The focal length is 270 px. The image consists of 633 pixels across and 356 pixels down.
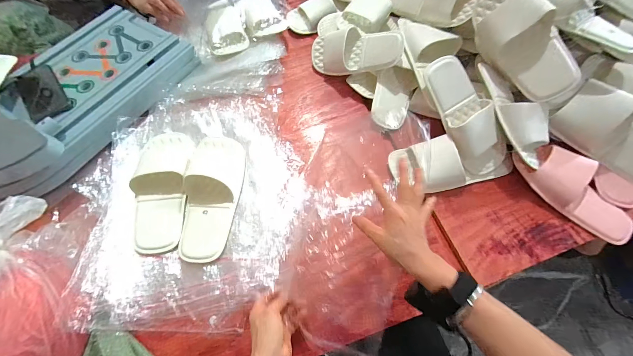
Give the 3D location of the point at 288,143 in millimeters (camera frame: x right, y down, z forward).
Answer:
(-60, -76, 582)

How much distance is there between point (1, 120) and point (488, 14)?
0.923 m

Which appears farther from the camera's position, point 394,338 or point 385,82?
point 385,82

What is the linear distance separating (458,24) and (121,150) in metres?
0.740

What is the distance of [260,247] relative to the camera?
48.4 centimetres

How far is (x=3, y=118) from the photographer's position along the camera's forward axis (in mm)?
501

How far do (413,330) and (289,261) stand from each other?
229mm

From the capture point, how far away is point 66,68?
0.598 m

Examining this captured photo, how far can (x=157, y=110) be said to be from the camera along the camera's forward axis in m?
0.596

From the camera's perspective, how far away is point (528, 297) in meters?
0.857

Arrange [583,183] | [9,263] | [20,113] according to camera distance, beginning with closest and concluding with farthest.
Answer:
[9,263] < [583,183] < [20,113]

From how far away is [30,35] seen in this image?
3.440ft

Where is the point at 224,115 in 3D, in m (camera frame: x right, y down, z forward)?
(-0.206, -0.139, 0.599)

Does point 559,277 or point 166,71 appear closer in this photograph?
point 166,71

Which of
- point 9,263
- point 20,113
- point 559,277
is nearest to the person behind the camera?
point 9,263

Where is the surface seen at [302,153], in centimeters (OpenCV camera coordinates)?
(-3.1, -5.1, 57.2)

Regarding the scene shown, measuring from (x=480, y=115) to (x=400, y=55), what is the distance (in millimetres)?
196

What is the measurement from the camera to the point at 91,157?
0.562 meters

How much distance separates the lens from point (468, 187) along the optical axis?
533 mm

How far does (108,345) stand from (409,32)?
77.6cm

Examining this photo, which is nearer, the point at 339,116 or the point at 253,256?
the point at 253,256

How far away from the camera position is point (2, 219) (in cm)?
38.7

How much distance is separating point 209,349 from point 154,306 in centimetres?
11.9
